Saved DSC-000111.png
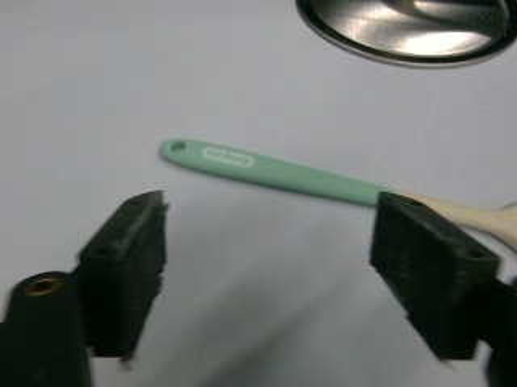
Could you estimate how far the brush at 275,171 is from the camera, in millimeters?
162 mm

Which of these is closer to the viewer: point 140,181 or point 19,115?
point 140,181

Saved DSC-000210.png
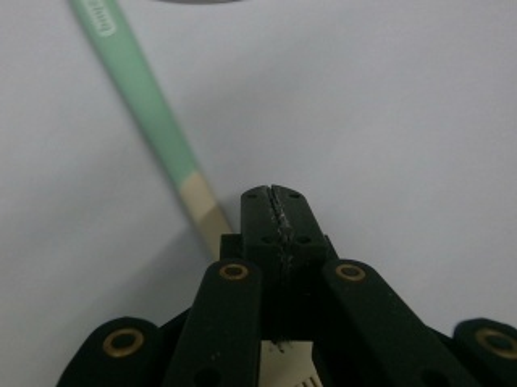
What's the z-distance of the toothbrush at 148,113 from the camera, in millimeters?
128 mm

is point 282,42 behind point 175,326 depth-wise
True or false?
true

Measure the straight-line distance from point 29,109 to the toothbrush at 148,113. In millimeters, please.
45 mm

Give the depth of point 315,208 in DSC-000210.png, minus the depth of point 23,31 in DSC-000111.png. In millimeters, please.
-114 mm

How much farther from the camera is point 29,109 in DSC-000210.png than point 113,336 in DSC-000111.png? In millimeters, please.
58 mm

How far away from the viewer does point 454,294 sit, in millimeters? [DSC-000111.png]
71 mm

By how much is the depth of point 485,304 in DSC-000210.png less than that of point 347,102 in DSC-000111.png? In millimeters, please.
78 mm

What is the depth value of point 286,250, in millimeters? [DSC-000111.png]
148 mm

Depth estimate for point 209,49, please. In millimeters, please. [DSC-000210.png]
137 mm

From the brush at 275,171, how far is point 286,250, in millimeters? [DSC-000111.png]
37 mm

